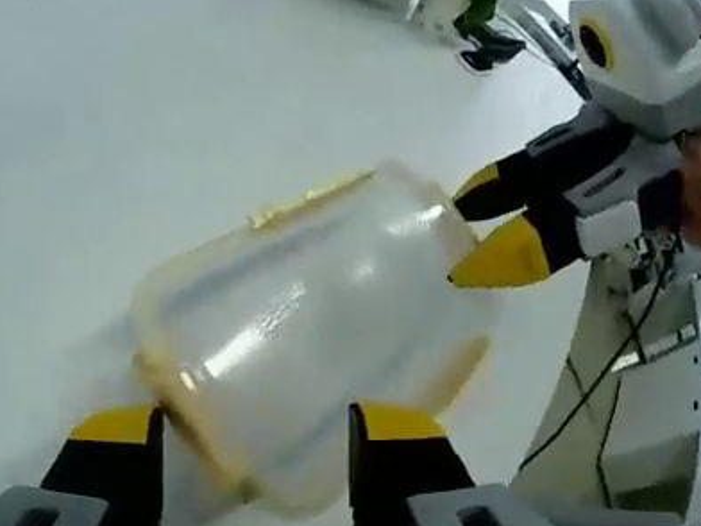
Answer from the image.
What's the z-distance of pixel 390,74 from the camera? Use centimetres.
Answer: 39.5 cm
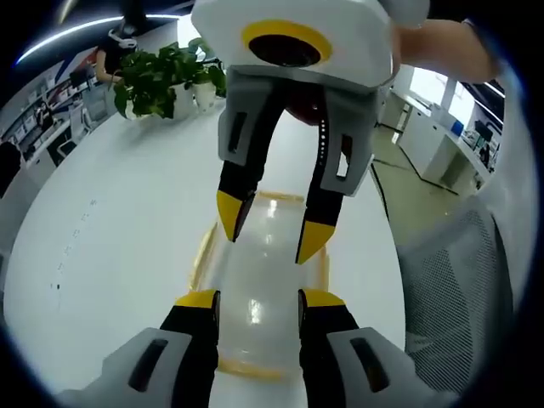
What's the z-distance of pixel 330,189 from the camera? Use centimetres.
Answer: 10.7 cm
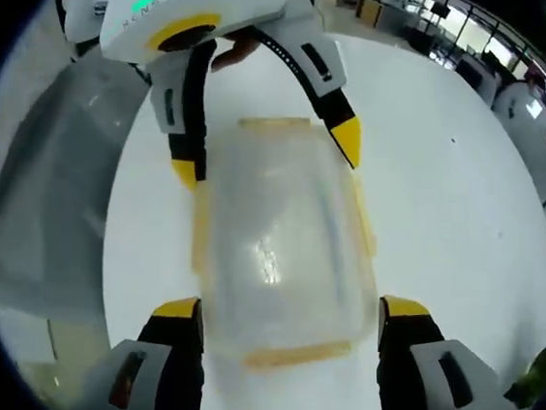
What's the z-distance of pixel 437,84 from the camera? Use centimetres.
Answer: 39.1 cm
